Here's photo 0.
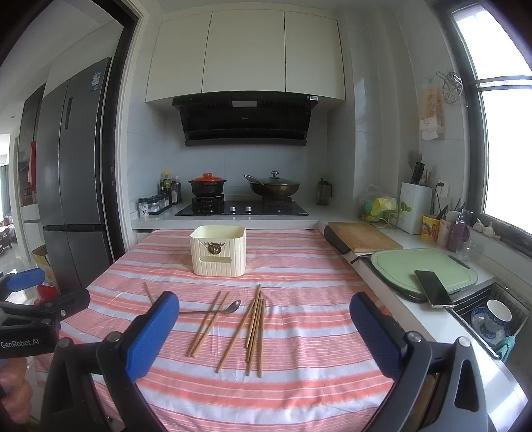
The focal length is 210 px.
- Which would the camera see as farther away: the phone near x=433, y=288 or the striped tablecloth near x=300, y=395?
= phone
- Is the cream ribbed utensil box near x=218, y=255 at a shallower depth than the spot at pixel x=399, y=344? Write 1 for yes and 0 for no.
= 0
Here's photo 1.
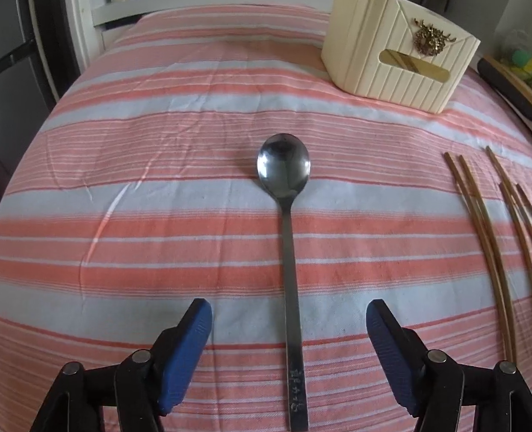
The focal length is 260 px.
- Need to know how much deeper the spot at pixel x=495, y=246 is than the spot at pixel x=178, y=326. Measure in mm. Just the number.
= 74
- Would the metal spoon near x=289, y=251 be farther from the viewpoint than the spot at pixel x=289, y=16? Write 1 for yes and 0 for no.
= 0
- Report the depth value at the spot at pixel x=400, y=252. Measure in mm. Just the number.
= 157
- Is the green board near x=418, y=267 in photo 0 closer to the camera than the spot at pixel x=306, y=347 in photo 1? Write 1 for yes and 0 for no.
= 0
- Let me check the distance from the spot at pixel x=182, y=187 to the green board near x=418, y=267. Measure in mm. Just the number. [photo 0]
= 1580
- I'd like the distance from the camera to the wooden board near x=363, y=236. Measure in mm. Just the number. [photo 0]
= 741
